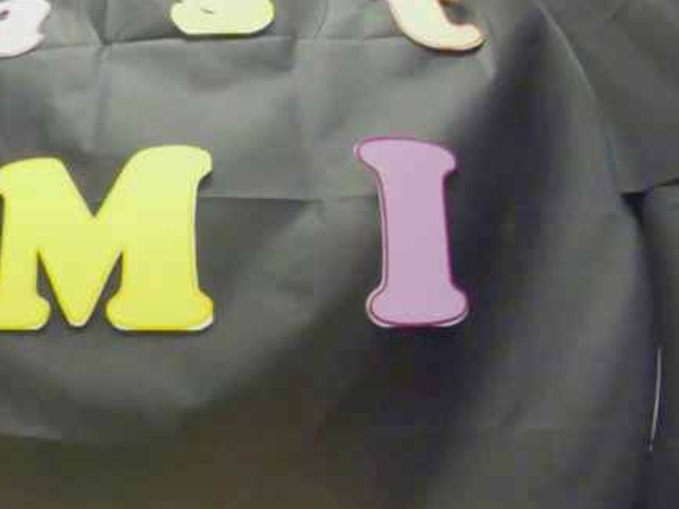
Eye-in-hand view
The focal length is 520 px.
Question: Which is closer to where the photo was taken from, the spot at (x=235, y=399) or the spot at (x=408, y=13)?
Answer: spot at (x=235, y=399)

